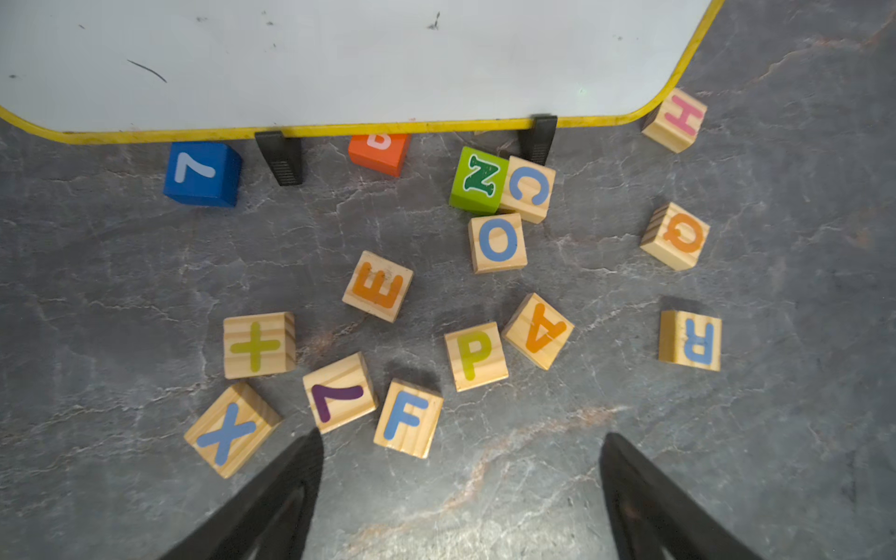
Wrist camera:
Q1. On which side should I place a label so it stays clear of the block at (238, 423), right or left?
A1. right

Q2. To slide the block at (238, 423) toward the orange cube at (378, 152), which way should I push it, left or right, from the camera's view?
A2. right

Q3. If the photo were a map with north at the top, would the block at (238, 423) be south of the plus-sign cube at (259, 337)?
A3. yes

